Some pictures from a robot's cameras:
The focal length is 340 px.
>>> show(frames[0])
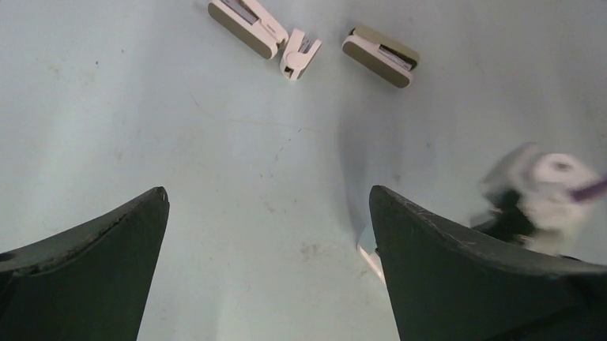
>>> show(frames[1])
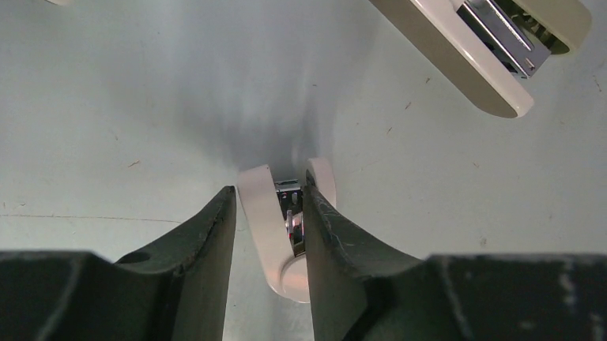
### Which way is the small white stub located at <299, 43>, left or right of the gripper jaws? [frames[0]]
Right

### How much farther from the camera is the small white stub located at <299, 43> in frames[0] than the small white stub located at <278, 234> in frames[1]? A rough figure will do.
11 in

